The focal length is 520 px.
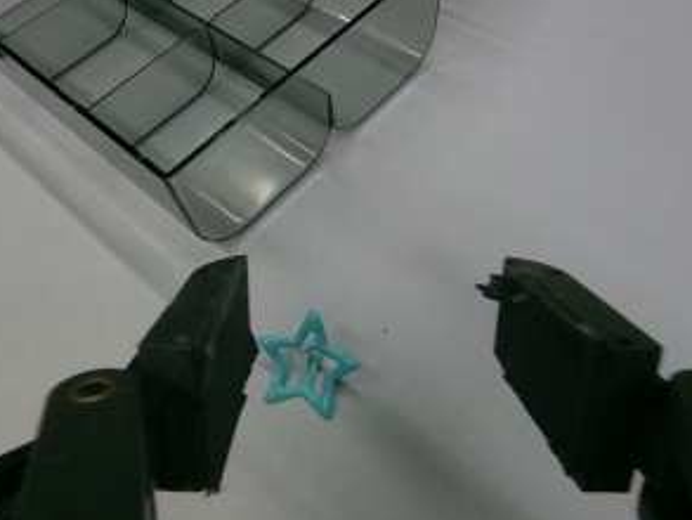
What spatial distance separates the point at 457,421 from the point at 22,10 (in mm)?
266

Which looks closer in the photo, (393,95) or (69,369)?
(69,369)

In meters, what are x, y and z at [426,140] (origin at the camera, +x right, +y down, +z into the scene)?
(0.029, -0.043, 0.188)

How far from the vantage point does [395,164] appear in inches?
7.24

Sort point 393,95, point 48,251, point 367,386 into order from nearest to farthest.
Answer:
point 367,386, point 48,251, point 393,95

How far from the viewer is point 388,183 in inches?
7.08

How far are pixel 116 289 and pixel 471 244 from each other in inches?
4.58

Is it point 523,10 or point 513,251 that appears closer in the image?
point 513,251

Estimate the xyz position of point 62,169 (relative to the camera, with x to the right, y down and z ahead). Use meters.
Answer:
(-0.108, -0.035, 0.193)

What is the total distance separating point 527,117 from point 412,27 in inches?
2.10

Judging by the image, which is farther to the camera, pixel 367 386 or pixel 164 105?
pixel 164 105

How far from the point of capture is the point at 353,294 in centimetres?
16.1

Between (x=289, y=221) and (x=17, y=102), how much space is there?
136 millimetres

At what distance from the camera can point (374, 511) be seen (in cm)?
13.1

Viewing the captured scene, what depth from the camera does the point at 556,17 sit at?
0.215m

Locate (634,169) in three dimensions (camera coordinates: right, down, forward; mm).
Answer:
(98, -31, 177)

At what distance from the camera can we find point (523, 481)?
13.3cm

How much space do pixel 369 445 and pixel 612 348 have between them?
8.6 cm

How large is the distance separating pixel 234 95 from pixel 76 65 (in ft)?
0.251

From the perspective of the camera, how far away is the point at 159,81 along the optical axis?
20.9 centimetres

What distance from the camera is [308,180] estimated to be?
183 mm

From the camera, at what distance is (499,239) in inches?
6.57

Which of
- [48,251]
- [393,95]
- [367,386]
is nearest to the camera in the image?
[367,386]
